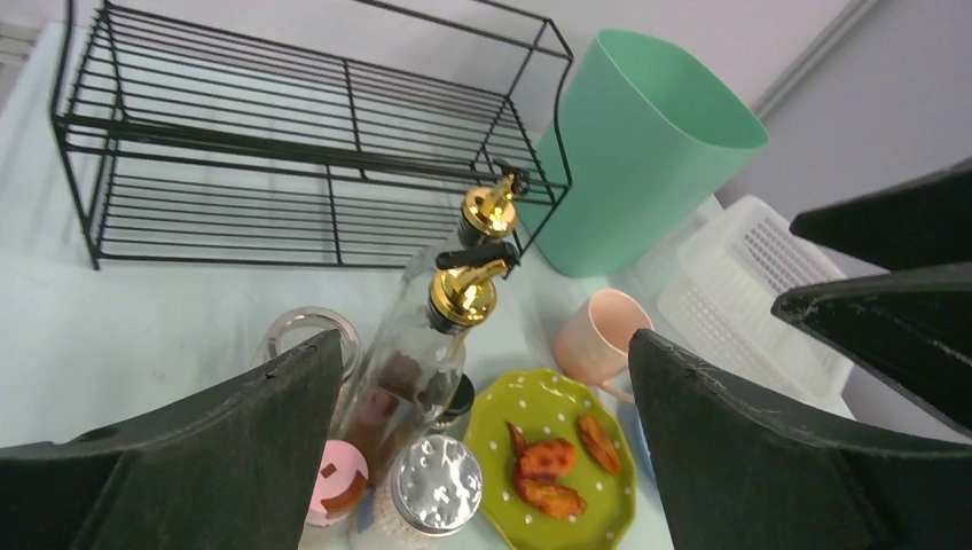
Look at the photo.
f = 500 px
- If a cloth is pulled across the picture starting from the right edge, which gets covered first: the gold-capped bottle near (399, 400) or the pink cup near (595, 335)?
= the pink cup
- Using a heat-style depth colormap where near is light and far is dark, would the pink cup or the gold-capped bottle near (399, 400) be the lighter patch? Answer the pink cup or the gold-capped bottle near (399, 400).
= the gold-capped bottle
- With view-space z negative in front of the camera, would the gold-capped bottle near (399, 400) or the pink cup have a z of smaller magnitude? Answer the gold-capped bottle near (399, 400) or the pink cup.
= the gold-capped bottle
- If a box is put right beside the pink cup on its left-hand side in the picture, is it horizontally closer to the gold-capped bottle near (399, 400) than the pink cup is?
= yes
